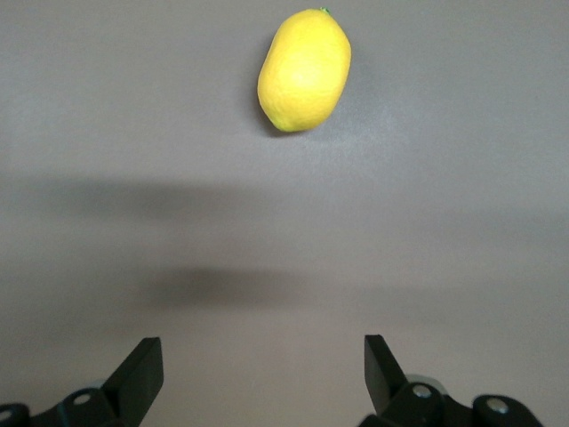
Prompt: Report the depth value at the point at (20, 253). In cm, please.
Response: 27.2

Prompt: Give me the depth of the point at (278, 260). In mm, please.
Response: 289

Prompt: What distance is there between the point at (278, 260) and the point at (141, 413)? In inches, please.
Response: 6.8

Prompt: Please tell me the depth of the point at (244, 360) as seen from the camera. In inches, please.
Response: 11.8

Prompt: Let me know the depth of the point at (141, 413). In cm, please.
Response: 12.8

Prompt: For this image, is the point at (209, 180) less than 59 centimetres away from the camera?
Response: yes

